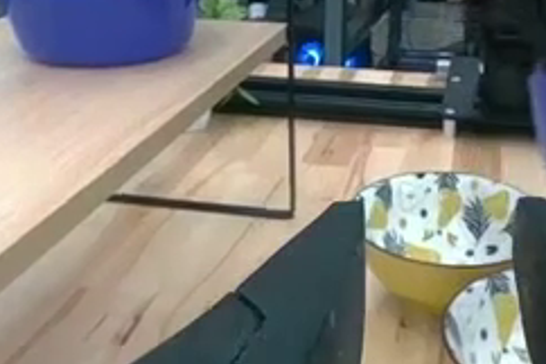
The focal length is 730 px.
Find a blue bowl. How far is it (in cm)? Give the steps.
Position in the image: (100, 10)
Endpoints: (5, 11), (197, 11)
Apparent span = 197 - 5 = 192 px
Physical span ≈ 10.0 cm
Distance = focal length · physical span / apparent span = 730 · 10.0 / 192 = 38.0 cm
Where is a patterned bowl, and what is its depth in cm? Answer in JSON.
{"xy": [436, 213], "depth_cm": 49.6}
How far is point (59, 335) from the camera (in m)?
0.413
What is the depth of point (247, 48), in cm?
44.6
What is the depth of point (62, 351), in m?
0.400
